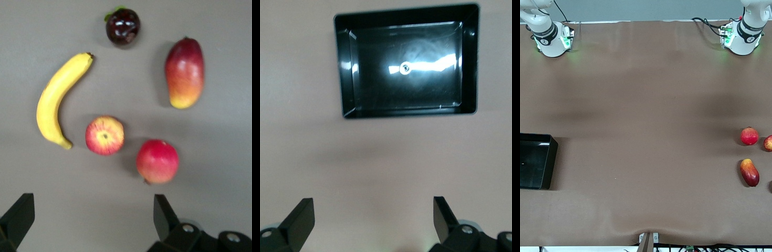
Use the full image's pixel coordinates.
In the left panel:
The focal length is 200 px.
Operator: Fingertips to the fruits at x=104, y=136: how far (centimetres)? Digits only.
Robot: 20.0
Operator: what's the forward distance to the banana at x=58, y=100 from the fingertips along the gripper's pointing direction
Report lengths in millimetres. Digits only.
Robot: 229
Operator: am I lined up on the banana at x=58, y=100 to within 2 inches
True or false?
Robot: False.
